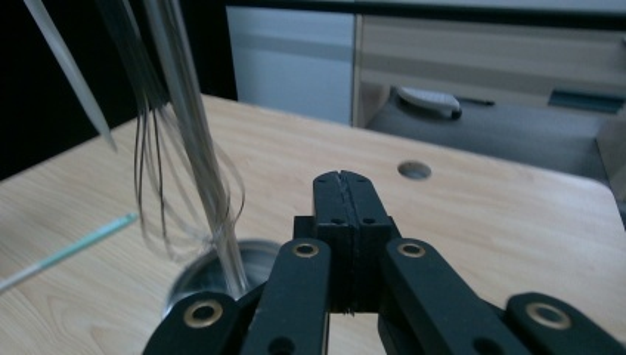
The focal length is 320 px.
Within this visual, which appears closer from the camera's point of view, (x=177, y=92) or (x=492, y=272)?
(x=177, y=92)

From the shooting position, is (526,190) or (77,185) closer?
(526,190)

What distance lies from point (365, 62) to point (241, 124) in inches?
41.95

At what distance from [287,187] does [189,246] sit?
0.15 m

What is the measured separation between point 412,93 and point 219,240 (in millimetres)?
1866

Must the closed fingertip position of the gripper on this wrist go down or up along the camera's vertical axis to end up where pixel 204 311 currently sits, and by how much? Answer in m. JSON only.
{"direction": "down", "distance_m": 0.017}

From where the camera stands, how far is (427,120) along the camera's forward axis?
1.87 metres

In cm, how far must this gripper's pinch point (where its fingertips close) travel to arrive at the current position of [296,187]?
34.6

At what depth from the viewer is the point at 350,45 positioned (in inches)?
57.28

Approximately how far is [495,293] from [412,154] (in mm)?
255

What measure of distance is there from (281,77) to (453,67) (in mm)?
876

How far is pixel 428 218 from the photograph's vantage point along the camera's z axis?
39.7 centimetres

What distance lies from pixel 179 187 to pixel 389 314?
1.401ft

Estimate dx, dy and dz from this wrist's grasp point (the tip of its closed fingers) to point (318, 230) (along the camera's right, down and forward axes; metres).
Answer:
(-0.007, 0.007, -0.032)

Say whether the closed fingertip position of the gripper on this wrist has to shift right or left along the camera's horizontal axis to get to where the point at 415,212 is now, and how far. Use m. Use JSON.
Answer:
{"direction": "right", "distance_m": 0.122}

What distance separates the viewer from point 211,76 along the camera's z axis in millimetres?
1635

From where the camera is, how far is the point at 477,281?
32.1 cm

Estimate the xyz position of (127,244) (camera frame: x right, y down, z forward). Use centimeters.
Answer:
(-21.8, 8.0, 37.7)

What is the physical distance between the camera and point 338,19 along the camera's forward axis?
142.0 centimetres

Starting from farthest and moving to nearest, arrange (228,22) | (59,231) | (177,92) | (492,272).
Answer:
(228,22), (59,231), (492,272), (177,92)

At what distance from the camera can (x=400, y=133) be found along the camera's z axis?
1.76 meters

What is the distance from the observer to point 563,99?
1.19 metres

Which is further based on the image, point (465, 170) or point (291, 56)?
point (291, 56)

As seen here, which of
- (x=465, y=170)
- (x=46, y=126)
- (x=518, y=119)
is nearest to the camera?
(x=465, y=170)

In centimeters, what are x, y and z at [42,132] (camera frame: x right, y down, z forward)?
(-114.2, -18.9, 134.5)

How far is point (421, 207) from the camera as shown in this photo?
1.352 feet

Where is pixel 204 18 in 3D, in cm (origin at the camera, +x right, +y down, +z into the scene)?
(-50.2, -73.8, 148.6)
